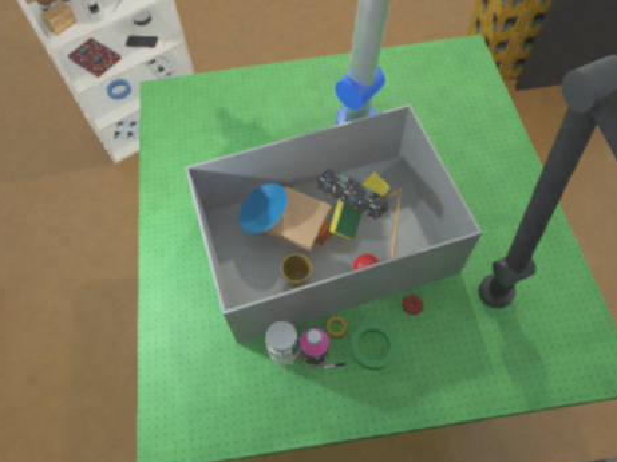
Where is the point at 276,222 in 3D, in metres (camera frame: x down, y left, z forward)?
(-0.021, 0.083, 1.378)

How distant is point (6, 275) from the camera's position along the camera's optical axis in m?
2.409

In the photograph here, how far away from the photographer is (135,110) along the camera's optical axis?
2.515 meters

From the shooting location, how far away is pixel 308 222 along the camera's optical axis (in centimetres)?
137.8

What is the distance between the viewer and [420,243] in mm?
1436

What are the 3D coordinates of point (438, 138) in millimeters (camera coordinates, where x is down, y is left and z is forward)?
(-277, -390, 1603)

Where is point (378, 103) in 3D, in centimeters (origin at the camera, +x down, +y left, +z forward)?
(-40.1, -21.9, 167.4)

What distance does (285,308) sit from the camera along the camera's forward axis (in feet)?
3.991

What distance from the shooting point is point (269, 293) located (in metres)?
1.378

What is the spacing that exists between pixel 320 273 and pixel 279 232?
15.6 centimetres

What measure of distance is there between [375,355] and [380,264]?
0.261 metres

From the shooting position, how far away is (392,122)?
4.656 feet

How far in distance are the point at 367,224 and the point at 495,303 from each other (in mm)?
383

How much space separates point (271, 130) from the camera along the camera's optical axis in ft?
5.363

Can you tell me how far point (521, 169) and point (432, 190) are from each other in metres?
0.331

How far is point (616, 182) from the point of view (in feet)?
8.407

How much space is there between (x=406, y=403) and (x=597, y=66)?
0.815 metres

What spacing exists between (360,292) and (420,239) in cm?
26.9
